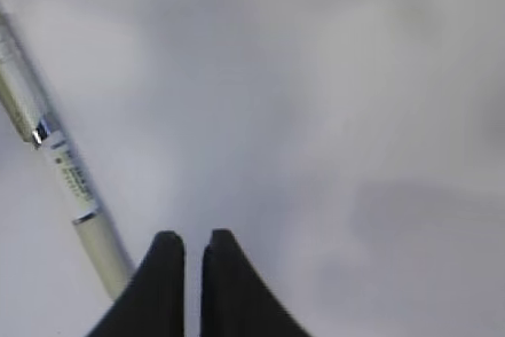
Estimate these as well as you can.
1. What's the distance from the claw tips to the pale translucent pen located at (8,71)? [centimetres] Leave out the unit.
12.9
